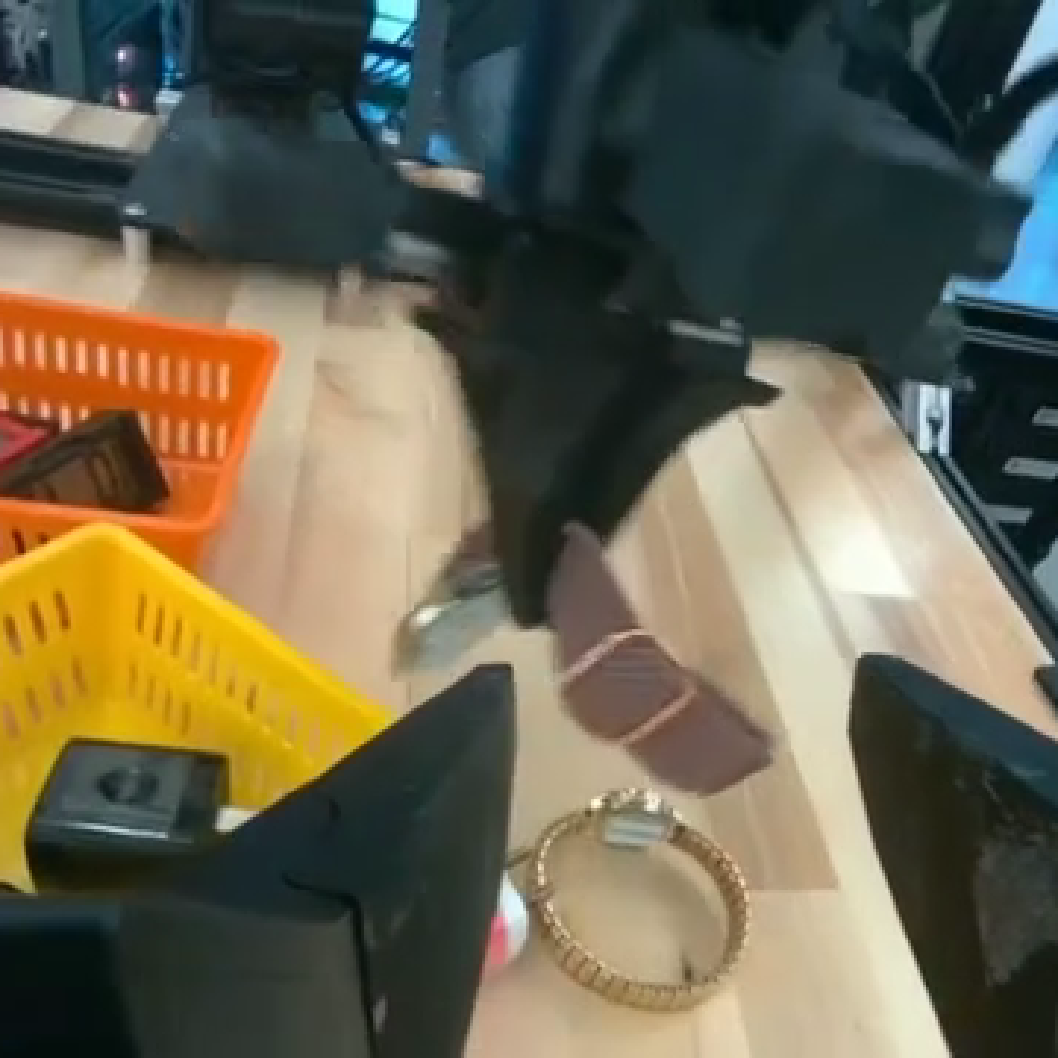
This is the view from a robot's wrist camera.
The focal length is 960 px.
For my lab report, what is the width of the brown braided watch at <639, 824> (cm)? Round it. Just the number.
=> 6
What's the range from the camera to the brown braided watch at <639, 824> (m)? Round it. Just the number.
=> 0.28
